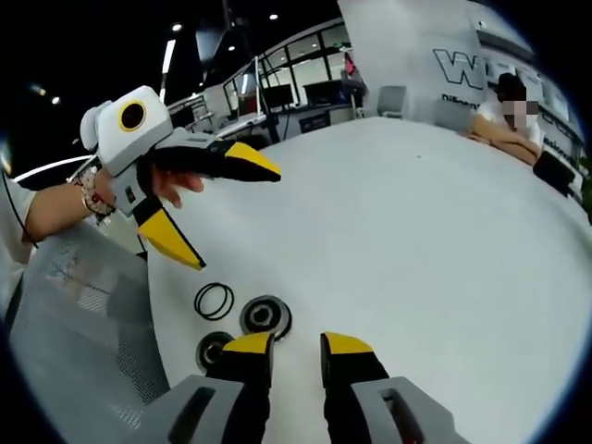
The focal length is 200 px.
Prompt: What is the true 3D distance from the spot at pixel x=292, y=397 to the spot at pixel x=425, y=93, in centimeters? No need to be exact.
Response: 251

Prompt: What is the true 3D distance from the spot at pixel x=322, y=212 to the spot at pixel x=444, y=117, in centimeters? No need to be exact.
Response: 228

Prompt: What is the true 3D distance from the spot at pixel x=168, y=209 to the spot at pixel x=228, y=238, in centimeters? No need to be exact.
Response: 29

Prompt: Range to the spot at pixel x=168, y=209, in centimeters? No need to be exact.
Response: 43

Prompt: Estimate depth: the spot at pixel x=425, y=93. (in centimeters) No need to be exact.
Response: 137

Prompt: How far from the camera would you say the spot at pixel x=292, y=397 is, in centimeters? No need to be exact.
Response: 11

